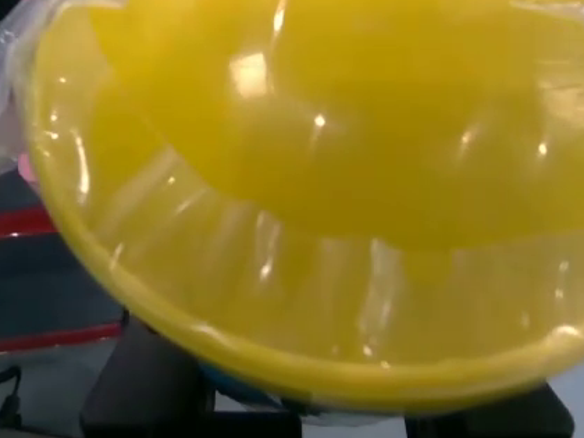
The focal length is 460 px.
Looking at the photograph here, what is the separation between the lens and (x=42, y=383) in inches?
38.17

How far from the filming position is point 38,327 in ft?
2.954

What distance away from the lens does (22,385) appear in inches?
37.86

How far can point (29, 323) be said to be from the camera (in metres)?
0.902

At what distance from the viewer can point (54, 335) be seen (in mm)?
904

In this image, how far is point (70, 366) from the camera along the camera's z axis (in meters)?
0.990

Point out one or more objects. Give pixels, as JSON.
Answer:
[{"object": "held can", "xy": [246, 392]}]
